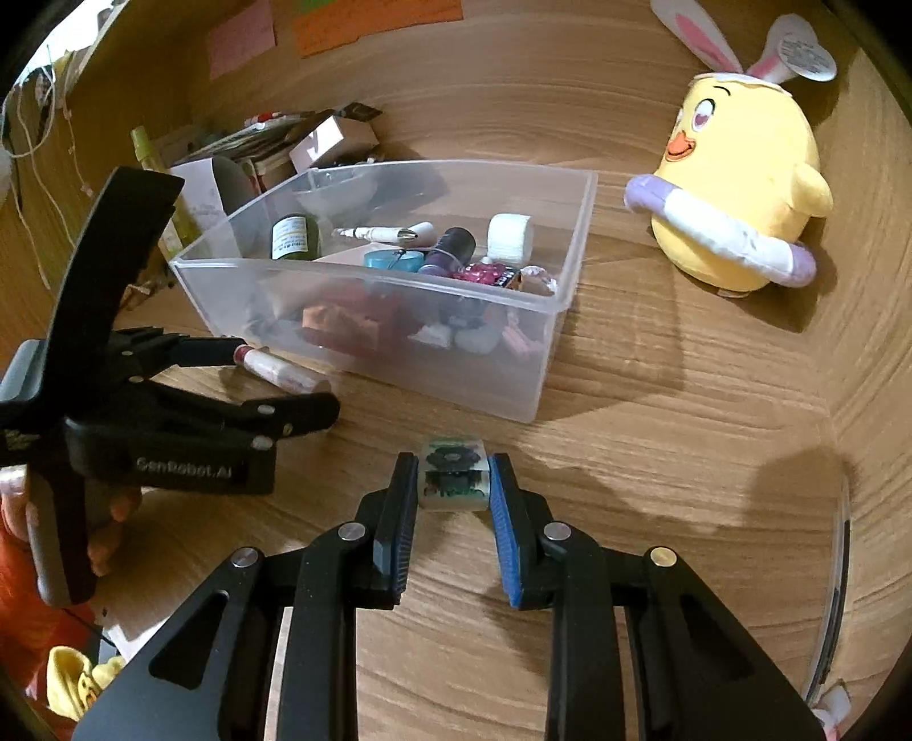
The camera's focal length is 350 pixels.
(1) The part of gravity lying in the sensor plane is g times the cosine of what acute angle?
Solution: Approximately 47 degrees
